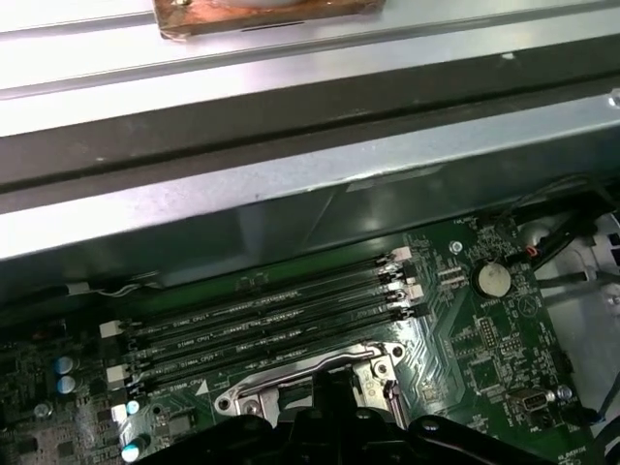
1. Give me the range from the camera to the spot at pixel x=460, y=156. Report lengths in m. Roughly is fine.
The camera is 0.07 m from the spot at pixel x=460, y=156.
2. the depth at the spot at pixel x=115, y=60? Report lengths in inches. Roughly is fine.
About 10 in from the camera.
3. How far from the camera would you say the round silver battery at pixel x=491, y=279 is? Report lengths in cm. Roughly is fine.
It's roughly 22 cm from the lens.
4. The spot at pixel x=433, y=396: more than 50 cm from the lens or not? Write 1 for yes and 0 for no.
0
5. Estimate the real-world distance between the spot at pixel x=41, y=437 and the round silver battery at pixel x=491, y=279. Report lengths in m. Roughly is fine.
That's roughly 0.25 m.
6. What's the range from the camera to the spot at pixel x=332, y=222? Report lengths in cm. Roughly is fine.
About 15 cm from the camera.
